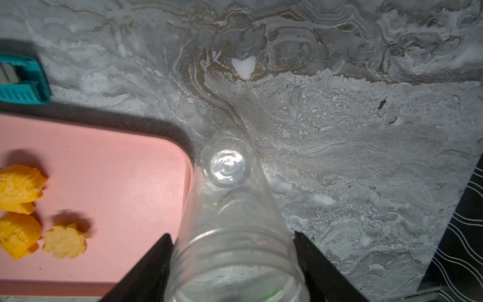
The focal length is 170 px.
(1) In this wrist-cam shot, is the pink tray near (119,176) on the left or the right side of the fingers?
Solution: Left
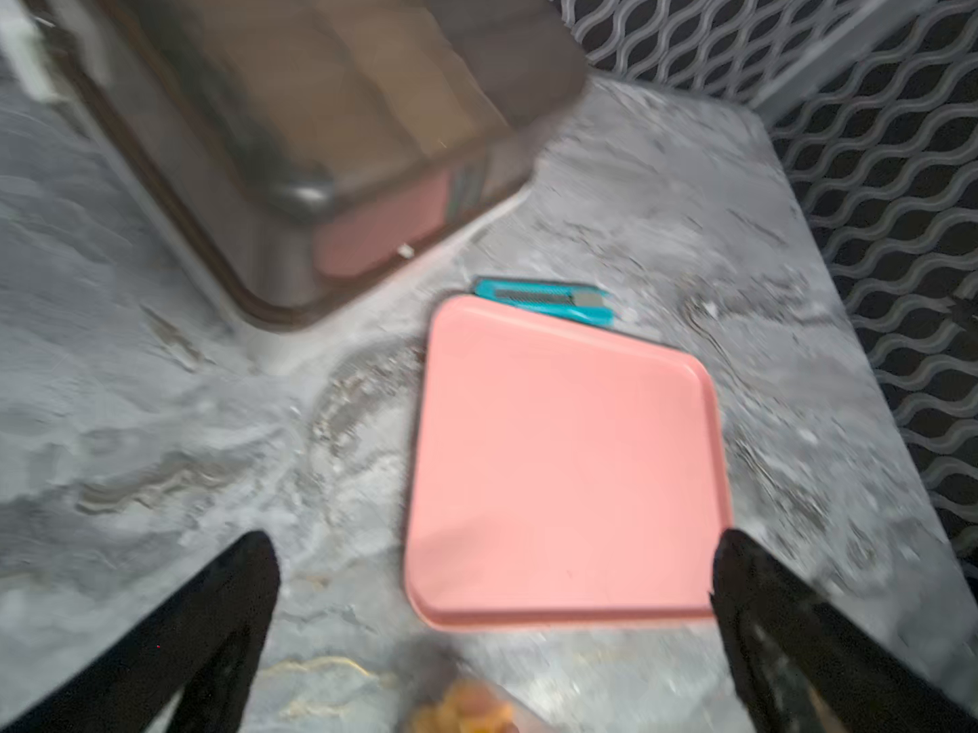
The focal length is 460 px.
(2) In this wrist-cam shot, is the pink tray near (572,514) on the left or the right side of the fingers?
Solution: Right
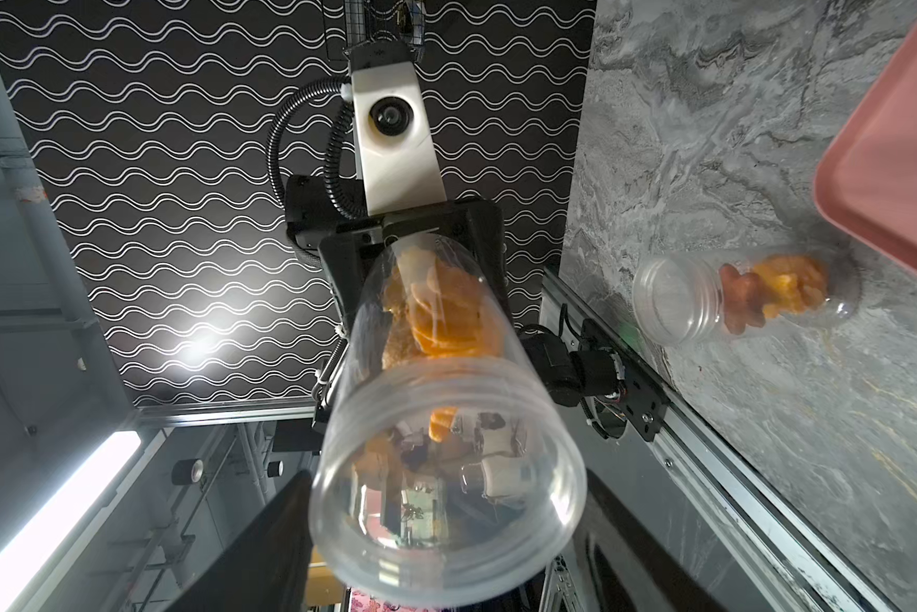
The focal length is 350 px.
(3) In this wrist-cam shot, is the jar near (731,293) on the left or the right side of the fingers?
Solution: Right
